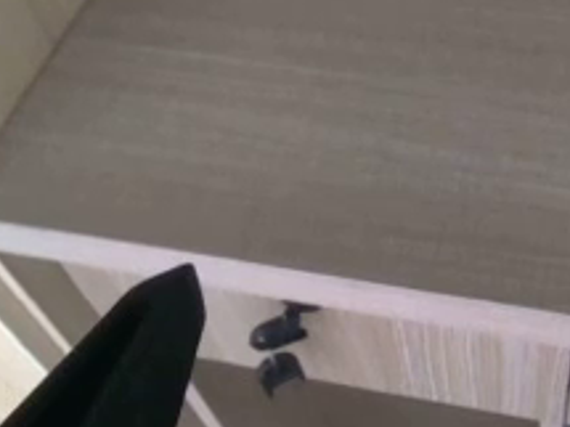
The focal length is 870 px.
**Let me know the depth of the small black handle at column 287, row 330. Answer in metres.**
0.431m

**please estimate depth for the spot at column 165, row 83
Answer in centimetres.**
48.9cm

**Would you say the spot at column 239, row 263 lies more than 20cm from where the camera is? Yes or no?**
yes

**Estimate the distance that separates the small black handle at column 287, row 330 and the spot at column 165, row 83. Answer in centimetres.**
15.1cm

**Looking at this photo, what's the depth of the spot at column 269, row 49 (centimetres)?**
49.3cm

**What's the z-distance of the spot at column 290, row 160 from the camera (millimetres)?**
437mm

